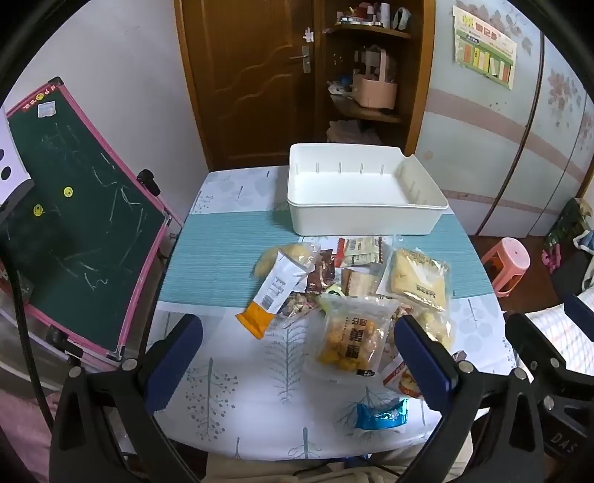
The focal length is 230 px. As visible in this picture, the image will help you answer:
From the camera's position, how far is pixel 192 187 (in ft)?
4.702

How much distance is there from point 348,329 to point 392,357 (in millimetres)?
94

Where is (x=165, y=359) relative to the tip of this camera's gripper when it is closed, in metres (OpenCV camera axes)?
(-0.049, 0.005, -0.061)

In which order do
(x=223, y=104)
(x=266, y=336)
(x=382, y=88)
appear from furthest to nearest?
(x=223, y=104) > (x=382, y=88) > (x=266, y=336)

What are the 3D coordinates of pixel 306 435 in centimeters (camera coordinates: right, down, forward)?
(1.4, 23.8, 22.6)

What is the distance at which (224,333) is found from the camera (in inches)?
12.76

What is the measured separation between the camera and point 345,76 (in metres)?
1.075

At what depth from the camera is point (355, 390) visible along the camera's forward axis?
10.31 inches

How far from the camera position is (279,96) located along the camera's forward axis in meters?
1.234

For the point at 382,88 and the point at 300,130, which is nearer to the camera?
the point at 382,88

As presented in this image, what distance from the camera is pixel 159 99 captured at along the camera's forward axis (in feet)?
2.873

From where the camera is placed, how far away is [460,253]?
15.56 inches

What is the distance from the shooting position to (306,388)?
0.883 feet

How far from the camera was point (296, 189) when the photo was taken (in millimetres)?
532

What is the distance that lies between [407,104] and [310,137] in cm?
84.3

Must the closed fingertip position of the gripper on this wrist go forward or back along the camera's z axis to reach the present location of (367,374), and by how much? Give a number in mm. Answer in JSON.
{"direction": "forward", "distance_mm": 114}

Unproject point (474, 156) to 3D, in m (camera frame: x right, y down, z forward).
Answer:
(0.922, -0.493, 0.826)

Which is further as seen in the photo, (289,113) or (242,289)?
(289,113)

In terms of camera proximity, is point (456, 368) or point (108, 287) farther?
point (108, 287)

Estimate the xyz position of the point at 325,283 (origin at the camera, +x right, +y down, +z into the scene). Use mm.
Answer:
(44, 46, 330)

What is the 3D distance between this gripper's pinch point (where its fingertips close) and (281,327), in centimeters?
21.3

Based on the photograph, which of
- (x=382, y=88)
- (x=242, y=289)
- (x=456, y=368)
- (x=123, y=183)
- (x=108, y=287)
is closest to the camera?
(x=456, y=368)

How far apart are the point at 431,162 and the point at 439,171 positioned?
0.082 meters

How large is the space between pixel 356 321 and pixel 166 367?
24.5cm

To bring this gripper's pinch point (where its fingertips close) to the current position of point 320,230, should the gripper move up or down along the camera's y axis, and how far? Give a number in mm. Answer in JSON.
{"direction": "up", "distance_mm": 74}

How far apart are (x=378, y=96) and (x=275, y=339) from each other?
1058 mm

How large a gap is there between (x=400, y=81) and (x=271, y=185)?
81.5cm
